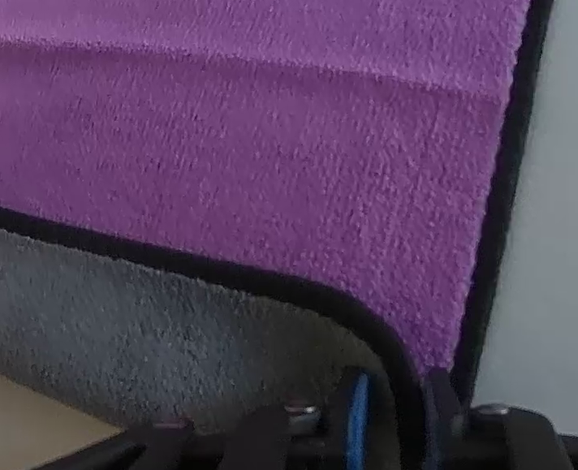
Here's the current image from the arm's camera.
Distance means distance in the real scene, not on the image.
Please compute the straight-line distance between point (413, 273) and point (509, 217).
Roughly 1.3 inches.
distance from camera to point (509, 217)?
Roughly 6.7 inches.
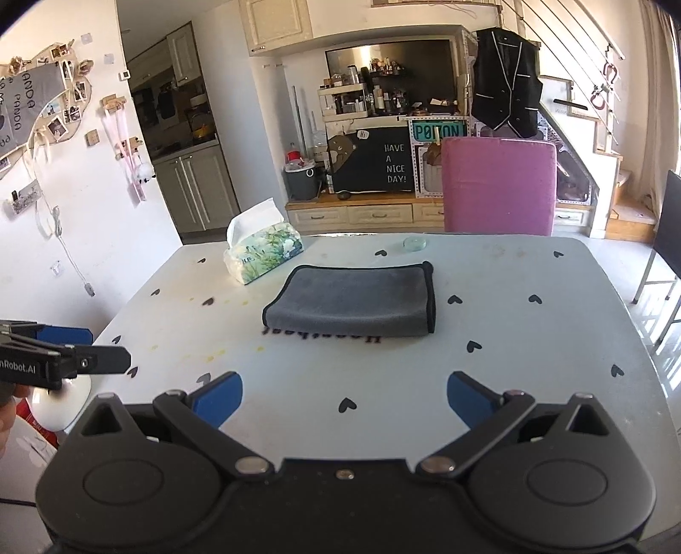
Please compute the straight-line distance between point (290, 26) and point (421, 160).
Roughly 50.6 inches.
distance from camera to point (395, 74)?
Roughly 67.4 inches.
